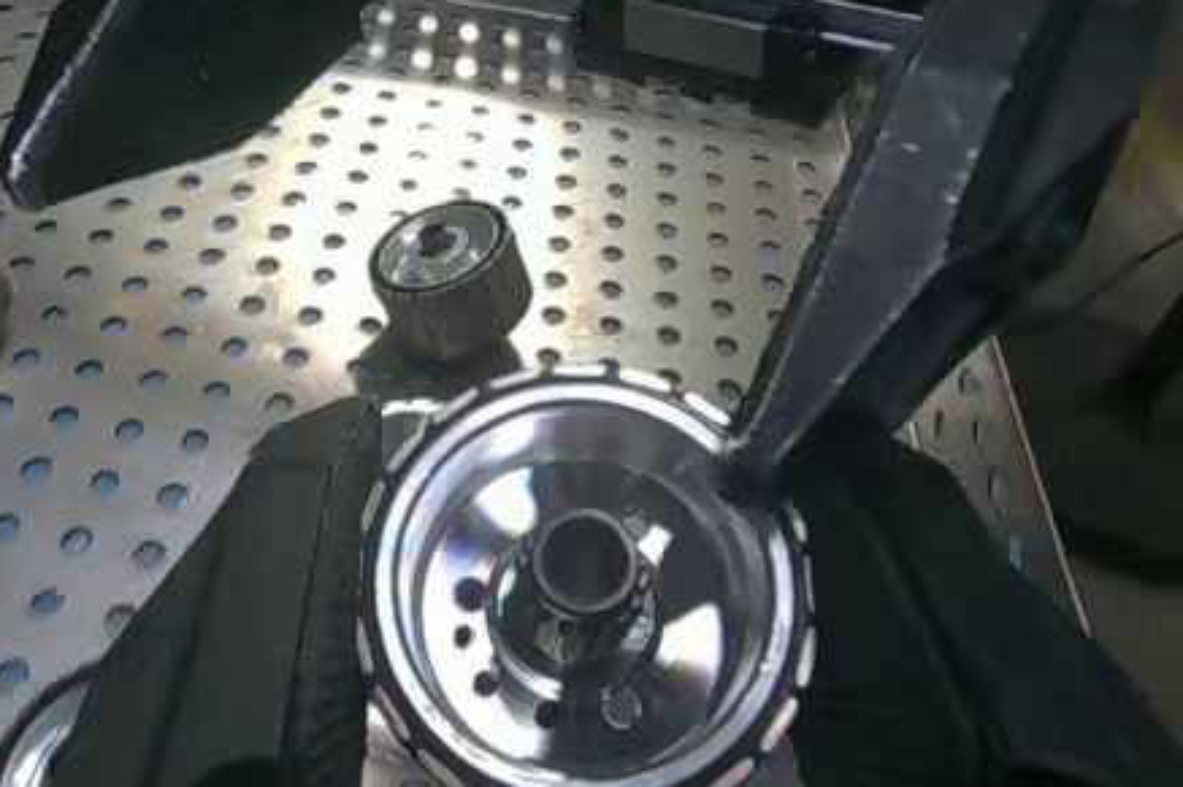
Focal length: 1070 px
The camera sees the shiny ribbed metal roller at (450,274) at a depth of 243 mm.
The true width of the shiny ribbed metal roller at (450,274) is 32 mm.
